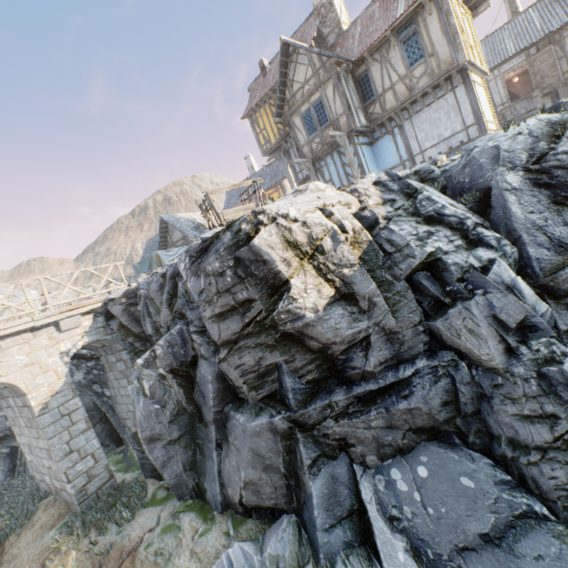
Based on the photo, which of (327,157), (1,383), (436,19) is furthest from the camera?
(327,157)

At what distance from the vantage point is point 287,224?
20.8 feet

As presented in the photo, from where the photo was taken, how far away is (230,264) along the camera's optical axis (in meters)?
6.63

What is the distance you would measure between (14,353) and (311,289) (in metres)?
9.13

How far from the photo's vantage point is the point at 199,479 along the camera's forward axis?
7.99 metres

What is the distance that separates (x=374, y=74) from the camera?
13984 mm

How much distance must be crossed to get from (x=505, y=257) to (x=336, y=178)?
11.4 m

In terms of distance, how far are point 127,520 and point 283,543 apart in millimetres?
4862

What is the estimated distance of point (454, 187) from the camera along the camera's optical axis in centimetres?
841

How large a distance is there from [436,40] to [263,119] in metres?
11.5

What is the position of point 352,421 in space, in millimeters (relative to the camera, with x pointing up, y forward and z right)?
(-2957, 6125, 1483)

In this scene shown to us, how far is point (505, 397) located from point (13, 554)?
560 inches

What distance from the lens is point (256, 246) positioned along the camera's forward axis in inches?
242

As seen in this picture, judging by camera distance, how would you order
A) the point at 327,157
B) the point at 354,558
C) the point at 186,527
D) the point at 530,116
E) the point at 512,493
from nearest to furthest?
the point at 512,493 → the point at 354,558 → the point at 186,527 → the point at 327,157 → the point at 530,116

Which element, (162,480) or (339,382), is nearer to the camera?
(339,382)

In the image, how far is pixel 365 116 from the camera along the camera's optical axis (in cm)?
1482

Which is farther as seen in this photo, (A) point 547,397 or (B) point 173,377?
(B) point 173,377

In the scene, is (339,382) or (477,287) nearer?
(477,287)

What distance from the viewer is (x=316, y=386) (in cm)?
664

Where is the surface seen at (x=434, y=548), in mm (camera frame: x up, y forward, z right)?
(-4801, 5164, 2735)

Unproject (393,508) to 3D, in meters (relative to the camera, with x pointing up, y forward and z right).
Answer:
(-4.52, 5.73, 2.21)

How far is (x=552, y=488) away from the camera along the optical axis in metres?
4.82

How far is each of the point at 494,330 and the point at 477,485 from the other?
2846mm
